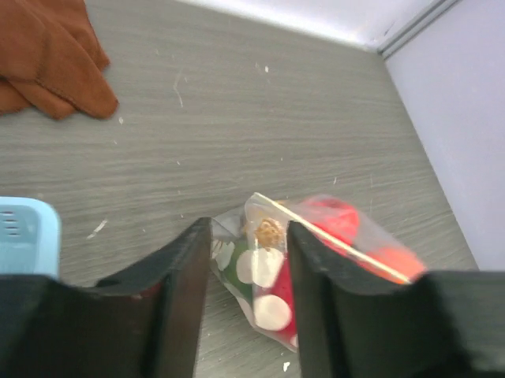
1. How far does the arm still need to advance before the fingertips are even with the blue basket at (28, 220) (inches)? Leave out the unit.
1.4
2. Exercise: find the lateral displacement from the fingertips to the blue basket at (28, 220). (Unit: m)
0.153 left
